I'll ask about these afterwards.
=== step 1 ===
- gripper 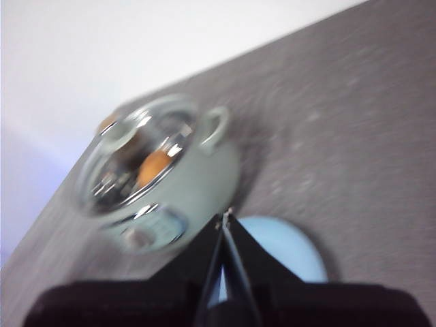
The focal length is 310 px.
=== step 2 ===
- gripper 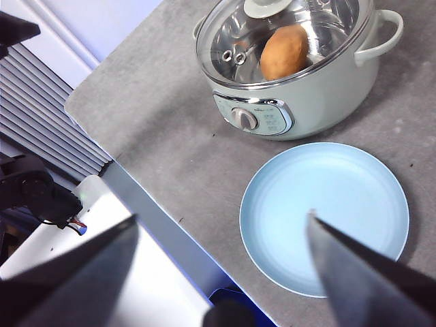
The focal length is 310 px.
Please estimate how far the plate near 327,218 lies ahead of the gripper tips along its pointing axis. 0.224 m from the fingertips.
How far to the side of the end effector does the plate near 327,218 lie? Should be 0.133 m right.
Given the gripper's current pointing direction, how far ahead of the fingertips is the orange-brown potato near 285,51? 0.342 m along the approach axis.
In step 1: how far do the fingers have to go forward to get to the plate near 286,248 Roughly 0.191 m ahead of the tips.
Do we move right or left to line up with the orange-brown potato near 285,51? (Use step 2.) Right, that's it.
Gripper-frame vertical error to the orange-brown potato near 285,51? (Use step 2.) Estimate: 0.062 m up.
